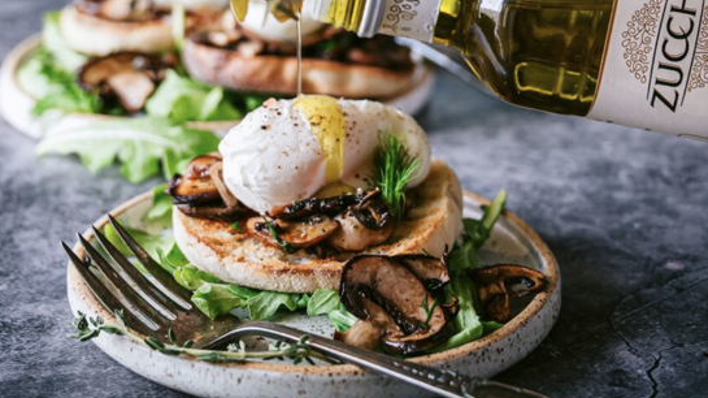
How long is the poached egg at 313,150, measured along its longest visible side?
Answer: 0.072 m
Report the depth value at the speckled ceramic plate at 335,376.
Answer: 0.448 m
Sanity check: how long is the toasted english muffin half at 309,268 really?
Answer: 0.094 m
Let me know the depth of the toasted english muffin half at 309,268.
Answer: 0.494 m
